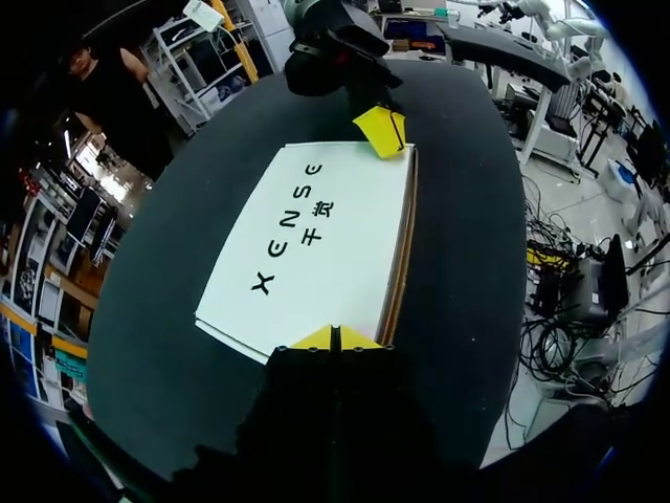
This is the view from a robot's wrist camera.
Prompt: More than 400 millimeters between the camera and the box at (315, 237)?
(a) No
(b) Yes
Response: a

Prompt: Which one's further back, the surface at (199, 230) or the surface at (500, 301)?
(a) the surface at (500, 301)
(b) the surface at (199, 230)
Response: b

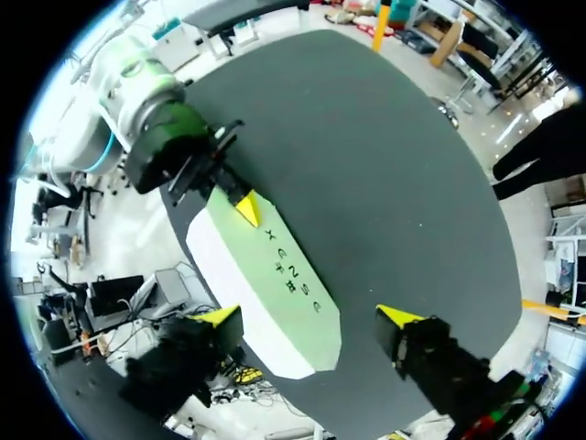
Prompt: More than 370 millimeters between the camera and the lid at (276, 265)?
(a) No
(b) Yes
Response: a

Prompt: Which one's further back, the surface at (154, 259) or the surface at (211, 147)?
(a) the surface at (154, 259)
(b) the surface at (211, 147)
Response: a

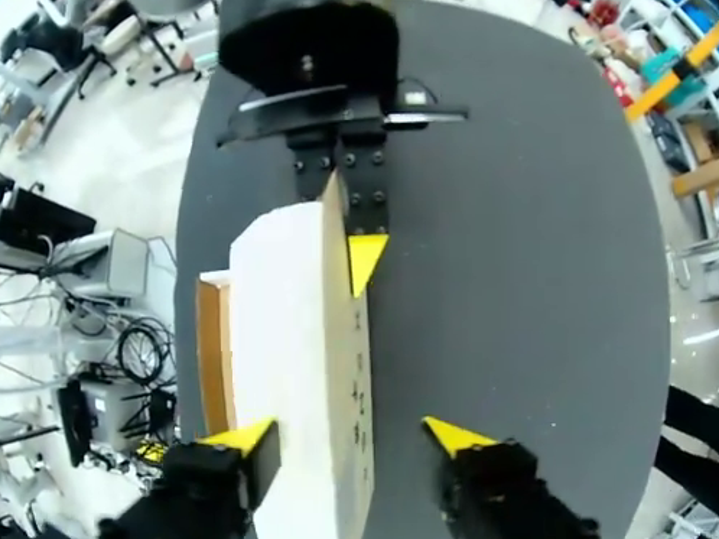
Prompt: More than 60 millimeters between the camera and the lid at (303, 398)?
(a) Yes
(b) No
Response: a

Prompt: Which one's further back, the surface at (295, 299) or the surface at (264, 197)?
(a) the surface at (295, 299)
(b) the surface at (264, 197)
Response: b

